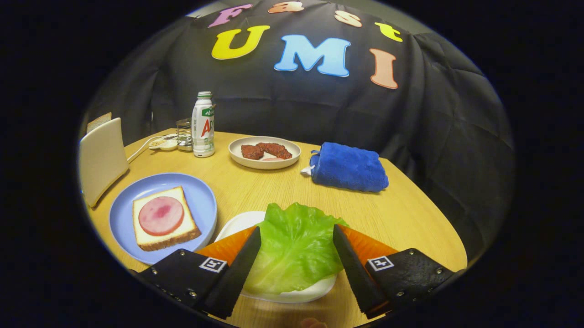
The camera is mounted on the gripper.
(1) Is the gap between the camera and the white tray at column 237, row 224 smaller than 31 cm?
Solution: yes
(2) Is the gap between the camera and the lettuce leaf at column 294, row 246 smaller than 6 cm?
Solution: no
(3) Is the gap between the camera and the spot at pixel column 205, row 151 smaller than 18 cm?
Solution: no
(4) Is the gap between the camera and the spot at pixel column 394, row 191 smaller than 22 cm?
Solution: no
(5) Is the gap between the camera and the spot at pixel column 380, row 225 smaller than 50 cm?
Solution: yes
